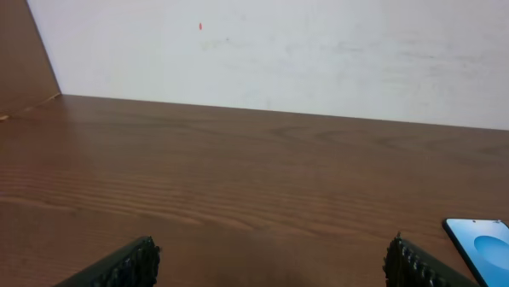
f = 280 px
With respect to the gripper tips, the lateral displacement of the phone is 24.0 centimeters right.
Projected onto the approach axis, the distance from the fingertips to the phone comes to 12.9 centimeters.
Seen from the hand camera, aiming at the phone calls for a shift down.
